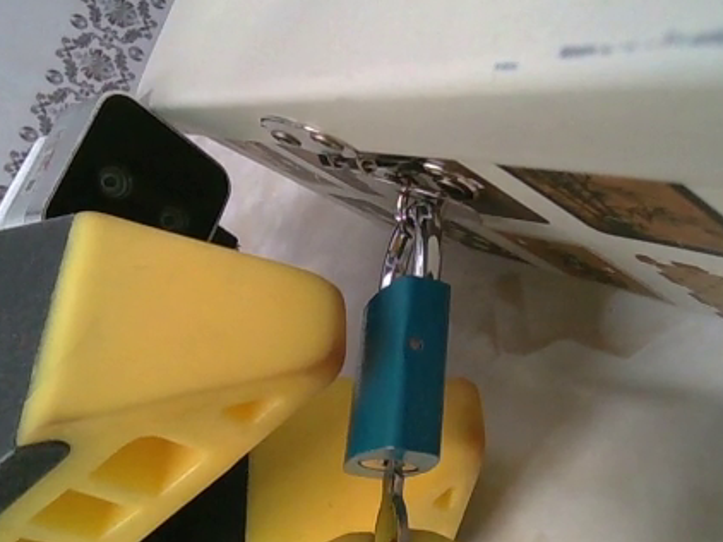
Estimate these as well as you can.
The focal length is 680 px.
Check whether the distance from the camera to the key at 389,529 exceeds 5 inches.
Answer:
No.
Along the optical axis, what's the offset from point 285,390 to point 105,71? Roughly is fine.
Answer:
23 inches.
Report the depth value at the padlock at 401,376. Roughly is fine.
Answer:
3 inches.
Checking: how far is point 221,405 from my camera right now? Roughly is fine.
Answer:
3 inches.
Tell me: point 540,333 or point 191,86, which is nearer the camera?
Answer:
Point 191,86.
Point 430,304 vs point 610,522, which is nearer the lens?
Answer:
Point 430,304.
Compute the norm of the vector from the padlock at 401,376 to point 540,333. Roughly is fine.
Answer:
3 inches.
